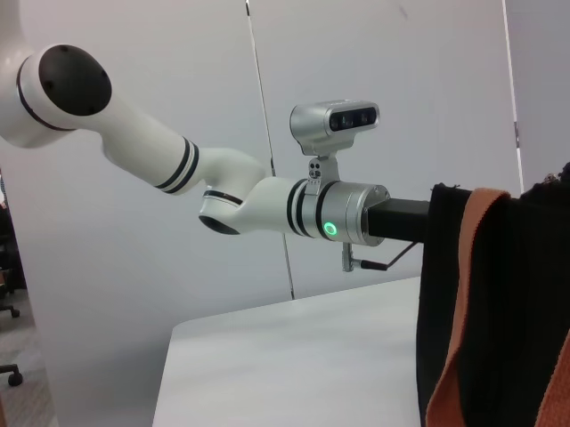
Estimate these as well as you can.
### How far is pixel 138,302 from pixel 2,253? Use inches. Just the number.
103.7

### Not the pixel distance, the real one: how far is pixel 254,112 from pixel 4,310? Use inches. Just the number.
120.2

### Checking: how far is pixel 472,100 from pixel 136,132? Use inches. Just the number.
22.5

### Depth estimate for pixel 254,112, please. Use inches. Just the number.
32.8

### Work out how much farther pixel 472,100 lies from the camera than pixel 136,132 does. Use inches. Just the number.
13.8

